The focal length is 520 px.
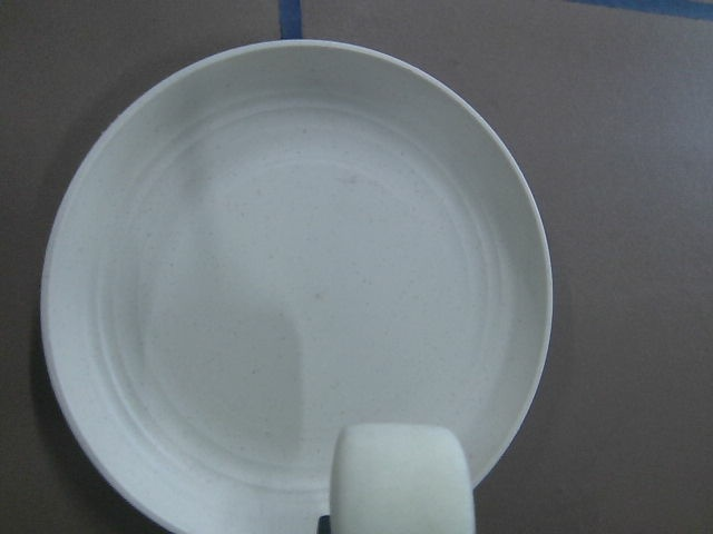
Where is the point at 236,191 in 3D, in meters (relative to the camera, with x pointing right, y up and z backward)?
(-0.050, 0.033, -0.216)

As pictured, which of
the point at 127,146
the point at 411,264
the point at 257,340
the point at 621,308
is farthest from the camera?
the point at 621,308

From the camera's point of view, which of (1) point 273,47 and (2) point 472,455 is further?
(2) point 472,455

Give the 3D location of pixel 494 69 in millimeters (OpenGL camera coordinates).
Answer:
(68, 100, -258)

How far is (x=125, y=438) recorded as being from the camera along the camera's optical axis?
192mm

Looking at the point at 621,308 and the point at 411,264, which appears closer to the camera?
the point at 411,264

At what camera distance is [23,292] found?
7.67 inches

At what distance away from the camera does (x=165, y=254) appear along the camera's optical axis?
0.207m

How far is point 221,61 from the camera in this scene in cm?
19.3

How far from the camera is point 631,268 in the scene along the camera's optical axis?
278 millimetres

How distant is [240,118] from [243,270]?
0.063 m

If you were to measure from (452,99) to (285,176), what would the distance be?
0.259 feet

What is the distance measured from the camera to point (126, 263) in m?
0.199

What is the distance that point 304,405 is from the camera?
8.73 inches

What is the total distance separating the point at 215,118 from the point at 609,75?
0.211 m

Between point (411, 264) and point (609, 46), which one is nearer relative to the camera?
point (411, 264)

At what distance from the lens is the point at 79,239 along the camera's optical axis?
18.3 centimetres

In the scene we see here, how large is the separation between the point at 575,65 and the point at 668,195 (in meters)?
0.090

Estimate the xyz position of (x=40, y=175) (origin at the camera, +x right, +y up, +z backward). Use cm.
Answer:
(-12.1, 3.6, -19.8)

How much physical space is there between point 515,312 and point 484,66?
0.401 ft

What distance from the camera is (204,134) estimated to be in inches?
8.16

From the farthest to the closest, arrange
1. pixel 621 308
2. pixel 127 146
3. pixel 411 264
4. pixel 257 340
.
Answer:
1. pixel 621 308
2. pixel 411 264
3. pixel 257 340
4. pixel 127 146

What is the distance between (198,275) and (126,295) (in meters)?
0.028
